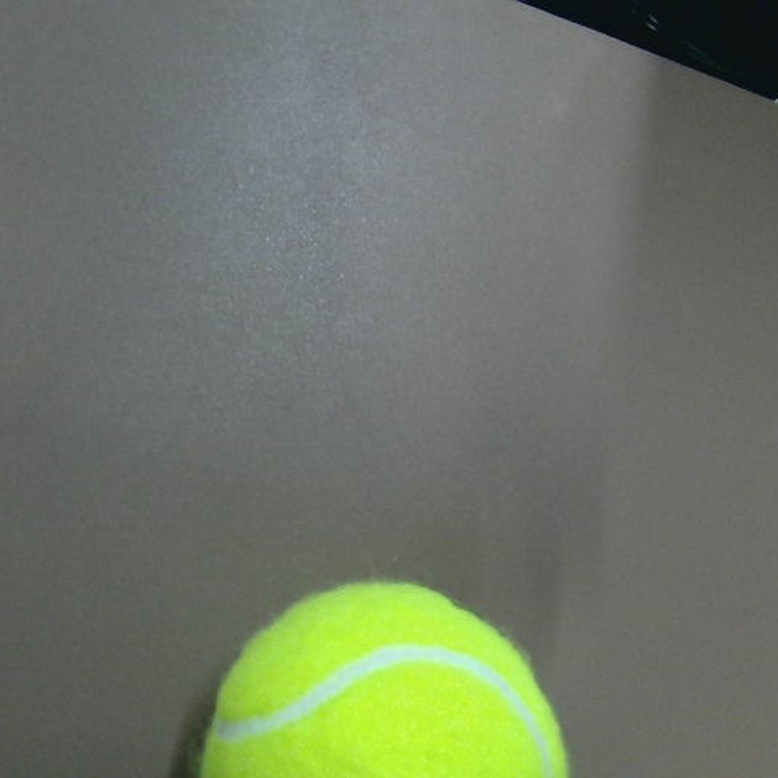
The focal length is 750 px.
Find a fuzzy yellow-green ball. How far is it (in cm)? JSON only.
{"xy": [384, 689], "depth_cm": 13.6}
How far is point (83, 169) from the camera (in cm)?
18.9
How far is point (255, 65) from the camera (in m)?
0.21
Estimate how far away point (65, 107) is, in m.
0.19
